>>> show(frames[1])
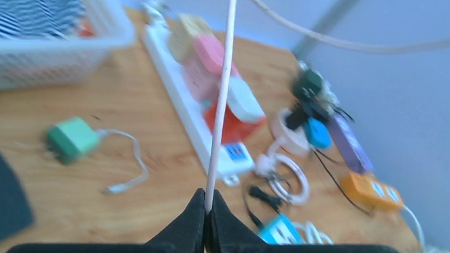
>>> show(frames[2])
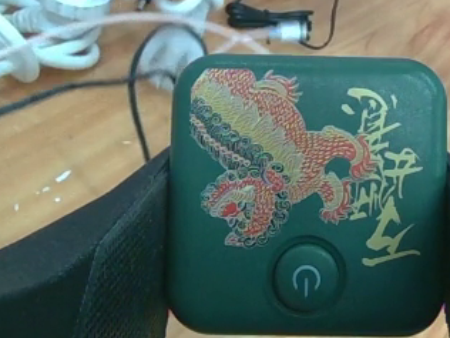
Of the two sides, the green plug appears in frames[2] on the right.
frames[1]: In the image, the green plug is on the left.
